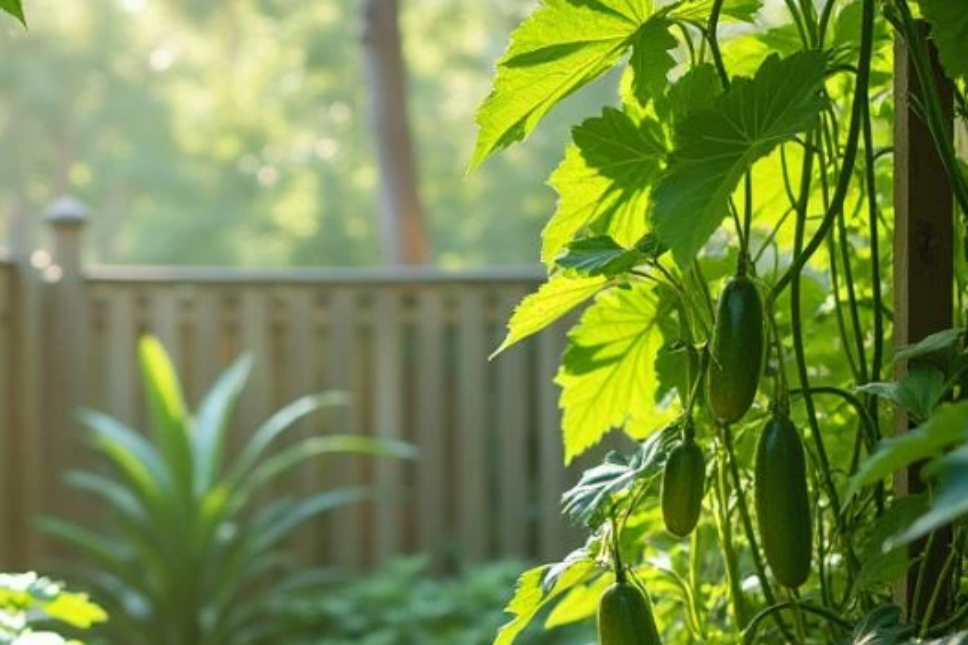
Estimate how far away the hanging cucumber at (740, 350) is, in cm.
226.4
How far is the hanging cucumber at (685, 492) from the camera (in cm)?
230.7
